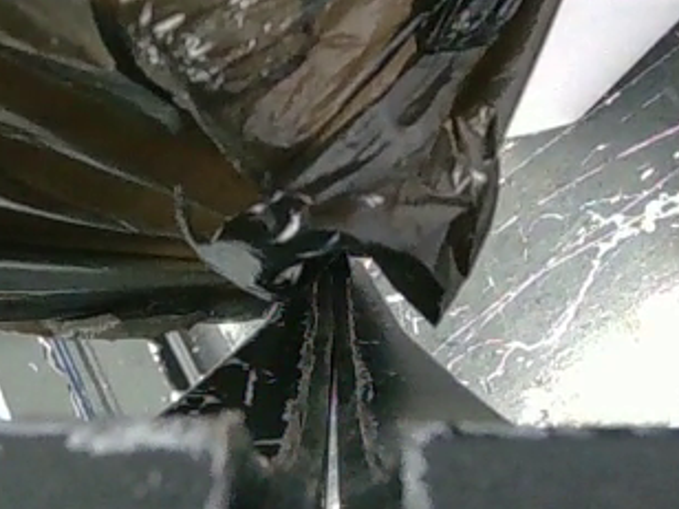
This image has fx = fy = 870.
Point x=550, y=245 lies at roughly 32.7 centimeters from the camera.
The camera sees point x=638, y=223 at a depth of 30.9 centimeters.
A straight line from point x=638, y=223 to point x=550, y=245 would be 3.4 centimeters long.
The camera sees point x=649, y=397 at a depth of 31.3 centimeters.
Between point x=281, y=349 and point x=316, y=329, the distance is 0.9 centimeters.
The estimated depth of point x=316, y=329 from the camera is 11.1 centimeters.
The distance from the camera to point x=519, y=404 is 34.0 centimeters.
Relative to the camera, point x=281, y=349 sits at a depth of 10.3 centimeters.
